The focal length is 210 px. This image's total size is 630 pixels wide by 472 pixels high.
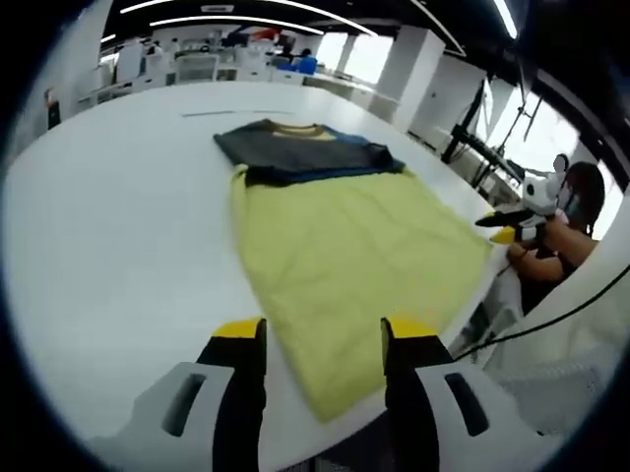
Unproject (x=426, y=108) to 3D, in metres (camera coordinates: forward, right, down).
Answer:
(3.829, 2.409, -2.882)

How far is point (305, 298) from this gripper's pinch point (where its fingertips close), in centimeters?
3.1

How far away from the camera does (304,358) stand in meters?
0.122

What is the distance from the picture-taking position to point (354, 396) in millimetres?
111

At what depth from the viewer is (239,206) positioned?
189mm

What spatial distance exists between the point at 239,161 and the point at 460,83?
516.7 centimetres

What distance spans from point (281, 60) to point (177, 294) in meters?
4.325

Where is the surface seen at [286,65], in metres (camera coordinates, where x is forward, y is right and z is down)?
(1.996, -0.463, -2.109)

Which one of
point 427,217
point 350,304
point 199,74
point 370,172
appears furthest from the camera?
point 199,74

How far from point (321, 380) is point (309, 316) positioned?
0.160 feet

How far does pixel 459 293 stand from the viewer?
0.659 ft

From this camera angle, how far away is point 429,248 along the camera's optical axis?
9.45 inches

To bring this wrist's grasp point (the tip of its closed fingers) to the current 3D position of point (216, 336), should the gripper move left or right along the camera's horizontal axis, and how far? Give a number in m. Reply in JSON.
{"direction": "left", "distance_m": 0.050}

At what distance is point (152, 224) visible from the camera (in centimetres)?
15.1

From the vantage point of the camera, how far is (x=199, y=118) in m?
0.340

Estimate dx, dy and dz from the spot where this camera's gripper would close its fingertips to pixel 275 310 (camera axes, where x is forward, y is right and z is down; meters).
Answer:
(0.016, -0.032, 0.006)

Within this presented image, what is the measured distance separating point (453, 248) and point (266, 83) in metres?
1.030

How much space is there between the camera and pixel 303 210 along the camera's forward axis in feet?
0.721

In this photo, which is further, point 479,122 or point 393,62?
point 393,62

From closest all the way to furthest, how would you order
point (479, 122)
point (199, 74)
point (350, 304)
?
1. point (350, 304)
2. point (479, 122)
3. point (199, 74)

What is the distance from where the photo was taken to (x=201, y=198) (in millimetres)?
192

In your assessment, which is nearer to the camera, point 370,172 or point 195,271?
point 195,271

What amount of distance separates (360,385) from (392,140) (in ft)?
1.986

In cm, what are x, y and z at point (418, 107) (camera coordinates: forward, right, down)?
(396.6, 227.1, -296.4)

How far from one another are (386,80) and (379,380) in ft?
15.748

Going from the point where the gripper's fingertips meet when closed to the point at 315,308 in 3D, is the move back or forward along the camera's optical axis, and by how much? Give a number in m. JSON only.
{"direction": "forward", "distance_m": 0.026}

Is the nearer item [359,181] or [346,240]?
[346,240]
